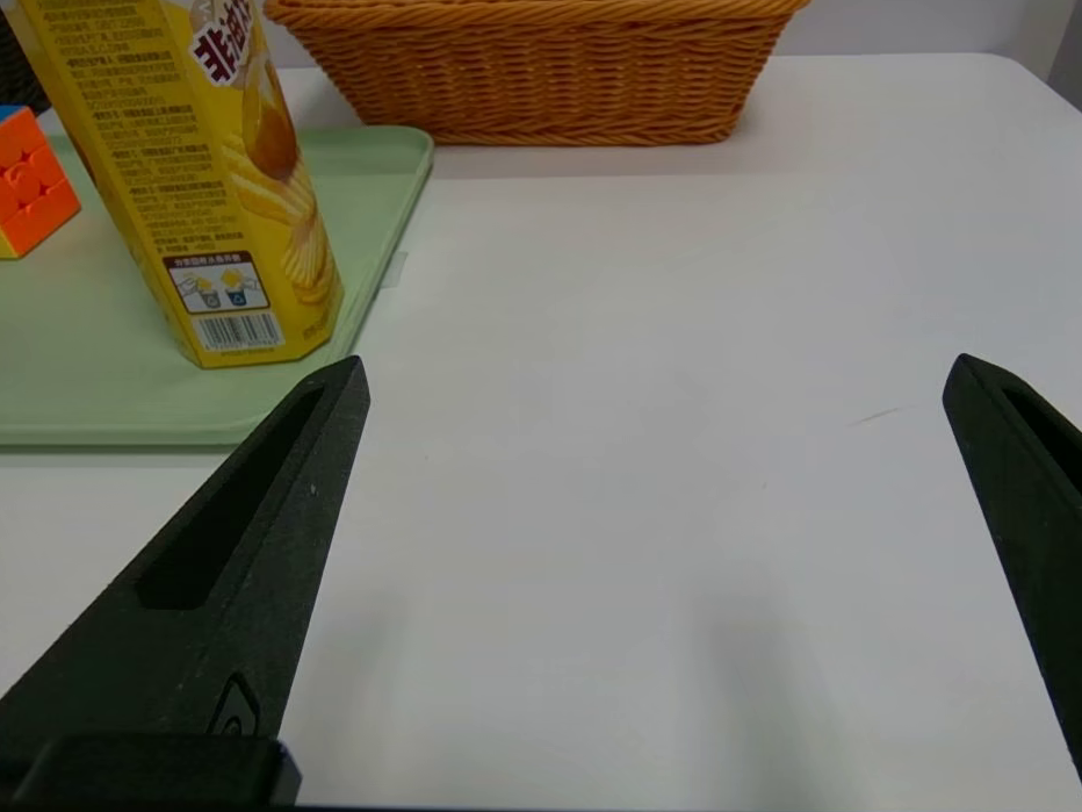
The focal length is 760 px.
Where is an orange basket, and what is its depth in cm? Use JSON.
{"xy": [487, 66], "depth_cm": 41.2}
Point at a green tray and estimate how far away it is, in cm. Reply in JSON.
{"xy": [43, 365], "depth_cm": 30.3}
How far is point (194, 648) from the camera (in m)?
0.068
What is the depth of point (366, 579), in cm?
22.3
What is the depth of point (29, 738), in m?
0.059
